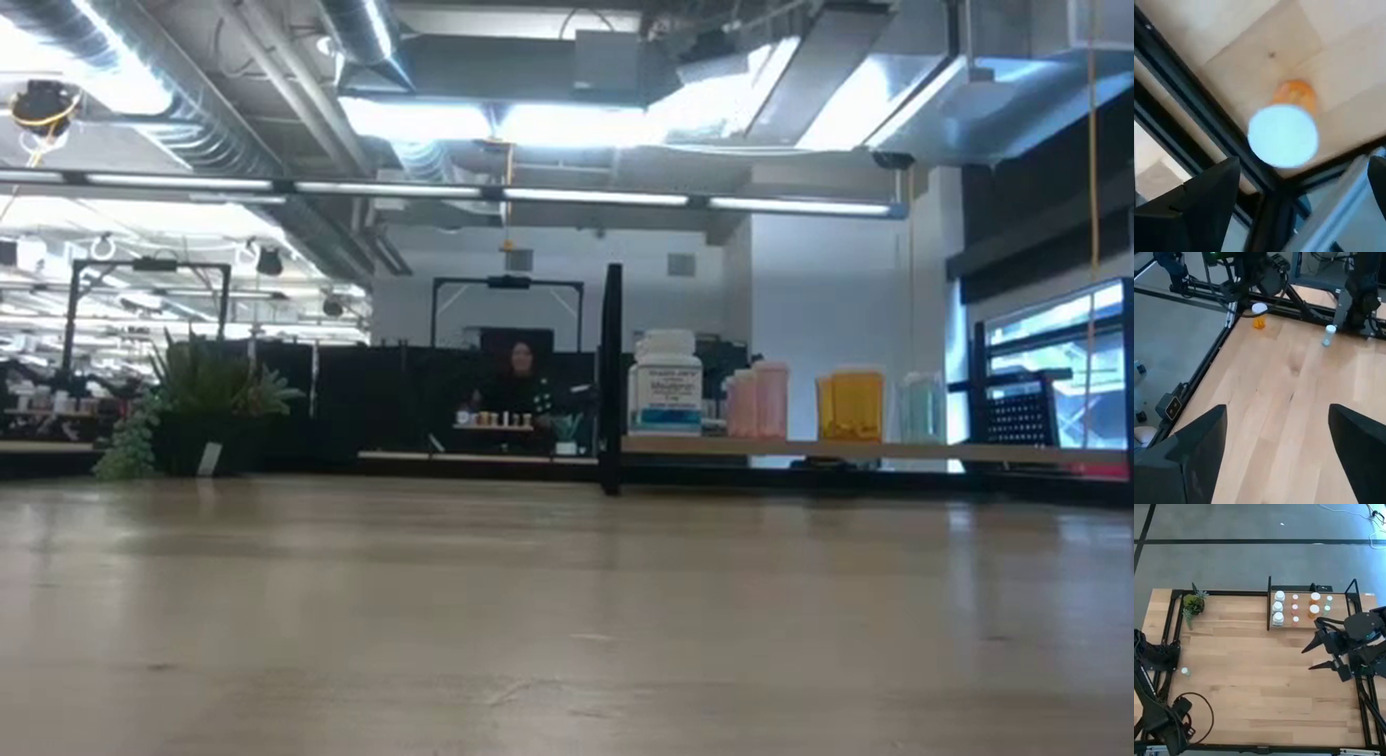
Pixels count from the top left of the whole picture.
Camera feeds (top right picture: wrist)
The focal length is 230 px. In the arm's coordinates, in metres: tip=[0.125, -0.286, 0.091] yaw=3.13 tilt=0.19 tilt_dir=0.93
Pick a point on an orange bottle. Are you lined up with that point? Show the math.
Orange bottle: pixel (1288, 126)
Where the gripper would land: (1302, 134)
Gap right in the picture ≈ -0.008 m
Gap up in the picture ≈ 0.004 m
Picture right, in the arm's axes = (cos(yaw), sin(yaw)) = (cos(3.13), sin(3.13)) = (-1.000, 0.012)
Picture up, in the arm's axes = (-sin(yaw), cos(yaw)) = (-0.012, -1.000)
Move = gap right × picture right + gap up × picture up = -0.008 × (-1.000, 0.012) + 0.004 × (-0.012, -1.000) = (0.008, -0.004) m
New position = tip + move = (0.125, -0.286) + (0.008, -0.004) = (0.133, -0.290) m
Distance to move = √(0.008² + (-0.004)²) = 0.009 m
Lined up (within 0.02 m)? 0.009 < 0.02, so yes
